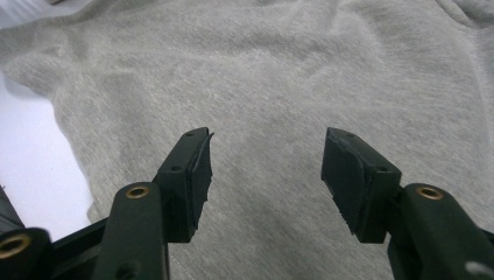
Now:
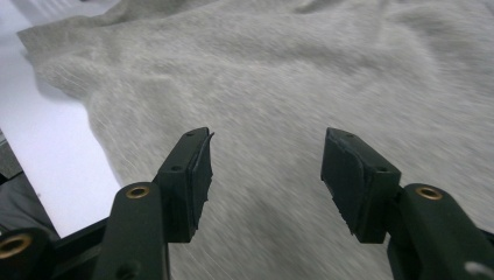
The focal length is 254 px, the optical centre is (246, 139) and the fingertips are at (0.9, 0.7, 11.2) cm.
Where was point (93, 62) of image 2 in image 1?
[57, 58]
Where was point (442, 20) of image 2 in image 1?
[386, 6]
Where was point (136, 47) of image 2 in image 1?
[102, 43]
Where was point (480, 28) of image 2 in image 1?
[418, 11]
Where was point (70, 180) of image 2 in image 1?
[35, 170]
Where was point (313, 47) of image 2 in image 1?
[268, 35]
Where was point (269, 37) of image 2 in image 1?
[227, 28]
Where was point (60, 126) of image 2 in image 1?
[26, 121]
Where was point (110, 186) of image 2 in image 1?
[72, 173]
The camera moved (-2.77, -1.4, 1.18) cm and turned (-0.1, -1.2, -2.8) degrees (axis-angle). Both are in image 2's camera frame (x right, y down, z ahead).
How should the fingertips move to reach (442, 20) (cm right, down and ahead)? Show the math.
In image 1: (386, 6)
Lens distortion: small
Without the rotation = (386, 6) rotated by (0.1, 1.2, 2.8) degrees = (400, 11)
Shift in x = 400 - 442 = -42 px
Pixels from centre = 400 - 246 = 154 px
Depth = (focal length * move right - pixels from centre * move ahead) / shift = (254 * (-2.77) - 154 * 1.18) / (-42) = (-703.58 - 181.72) / (-42) = -885.3 / (-42) = 21.1 cm
Right of the camera ≈ 16.4 cm
Down from the camera ≈ -10.0 cm
Offset = (right, down, depth) - fingertips = (16.4, -10.0, 21.1) - (0.9, 0.7, 11.2) = (15.5, -10.7, 9.9) cm
Between the fingers? no
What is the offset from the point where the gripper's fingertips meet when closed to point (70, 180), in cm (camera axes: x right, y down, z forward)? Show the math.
In image 1: (35, 170)
Lens distortion: small
Without the rotation = (35, 170) rotated by (0.1, 1.2, 2.8) degrees = (43, 159)
Shift in x = 43 - 70 = -27 px
Pixels from centre = 43 - 246 = -203 px
Depth = (focal length * move right - pixels from centre * move ahead) / shift = (254 * (-2.77) - (-203) * 1.18) / (-27) = (-703.58 - (-239.54)) / (-27) = -464.04 / (-27) = 17.2 cm
Right of the camera = (x - centre x) * depth / focal length = (70 - 246) * 17.2 / 254 = -11.9 cm
Down from the camera = (y - centre y) * depth / focal length = (180 - 139) * 17.2 / 254 = 2.8 cm
Offset = (right, down, depth) - fingertips = (-11.9, 2.8, 17.2) - (0.9, 0.7, 11.2) = (-12.8, 2.1, 6.0) cm
Between the fingers? no
